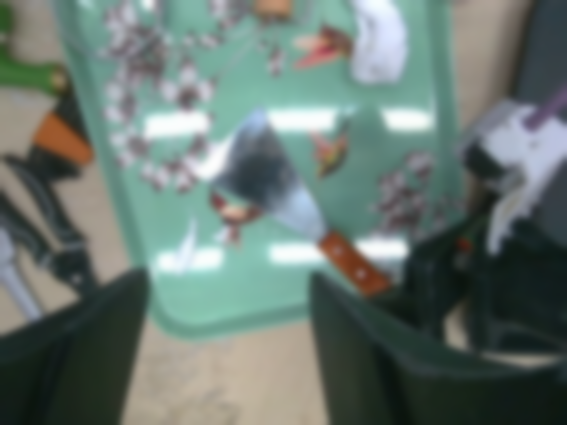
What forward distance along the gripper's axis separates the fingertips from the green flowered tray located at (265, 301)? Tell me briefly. Around 109 mm forward.
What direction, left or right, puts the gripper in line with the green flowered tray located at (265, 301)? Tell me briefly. Should be right.
